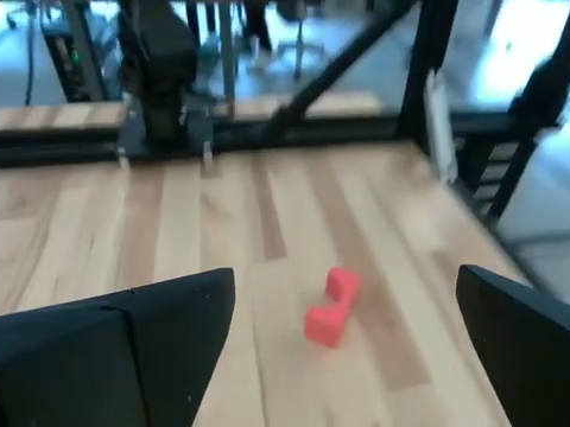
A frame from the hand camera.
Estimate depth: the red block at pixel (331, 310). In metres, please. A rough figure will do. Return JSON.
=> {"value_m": 0.31}
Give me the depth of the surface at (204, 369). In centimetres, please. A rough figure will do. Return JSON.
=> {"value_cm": 9}
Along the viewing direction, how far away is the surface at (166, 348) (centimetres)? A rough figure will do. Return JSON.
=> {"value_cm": 7}
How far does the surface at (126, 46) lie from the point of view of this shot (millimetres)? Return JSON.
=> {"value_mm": 453}
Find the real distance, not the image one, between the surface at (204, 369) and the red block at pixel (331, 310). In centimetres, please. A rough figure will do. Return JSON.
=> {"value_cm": 24}
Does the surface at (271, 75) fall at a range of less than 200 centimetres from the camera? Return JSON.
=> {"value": false}
